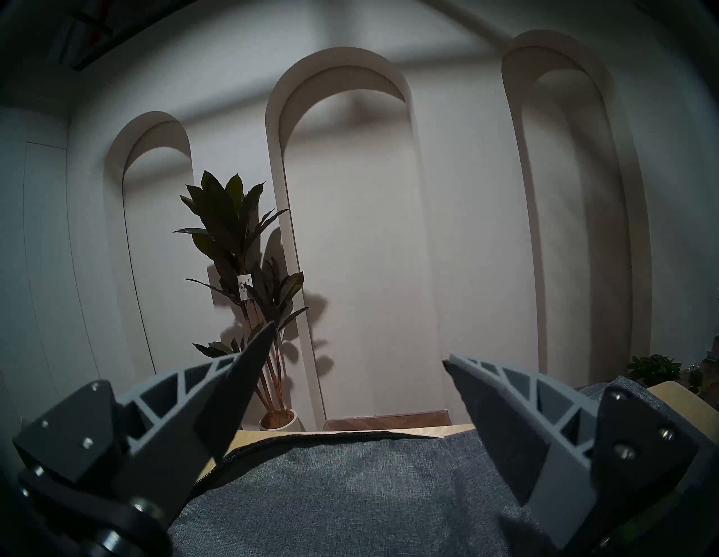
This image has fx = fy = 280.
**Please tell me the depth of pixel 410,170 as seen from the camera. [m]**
Roughly 1.53 m

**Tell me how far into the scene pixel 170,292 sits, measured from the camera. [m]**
Roughly 1.79 m

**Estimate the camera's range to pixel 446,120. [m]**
Roughly 1.31 m

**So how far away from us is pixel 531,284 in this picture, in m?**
Roughly 1.34 m

